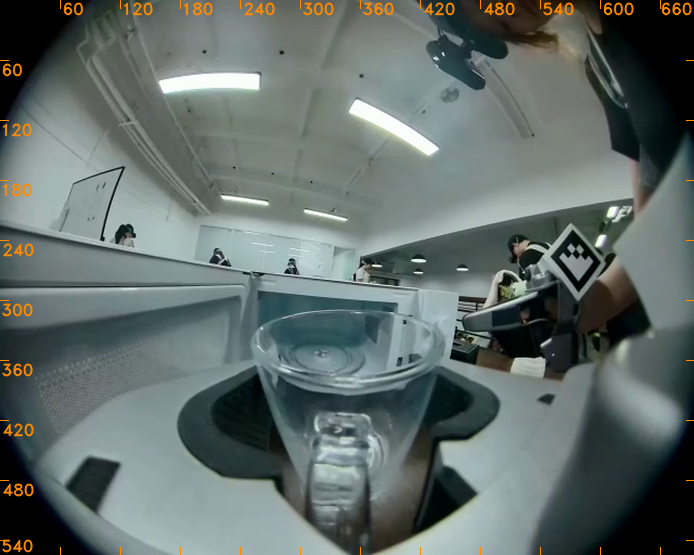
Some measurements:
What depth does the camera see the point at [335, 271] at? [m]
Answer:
5.59 m
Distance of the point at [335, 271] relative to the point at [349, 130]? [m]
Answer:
4.06 m
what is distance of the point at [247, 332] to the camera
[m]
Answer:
0.25 m
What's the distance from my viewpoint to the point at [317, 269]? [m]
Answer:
5.32 m
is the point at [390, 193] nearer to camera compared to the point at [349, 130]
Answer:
no
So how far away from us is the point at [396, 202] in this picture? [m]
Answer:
4.26 m
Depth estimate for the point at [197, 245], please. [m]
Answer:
3.83 m
